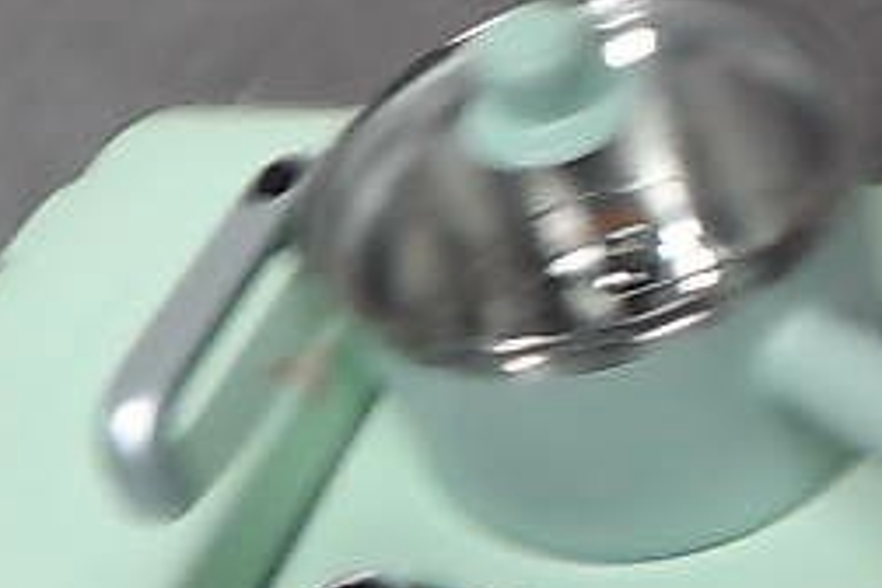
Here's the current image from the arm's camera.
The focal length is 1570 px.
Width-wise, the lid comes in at 9.4 centimetres.
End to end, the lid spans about 15.0 centimetres.
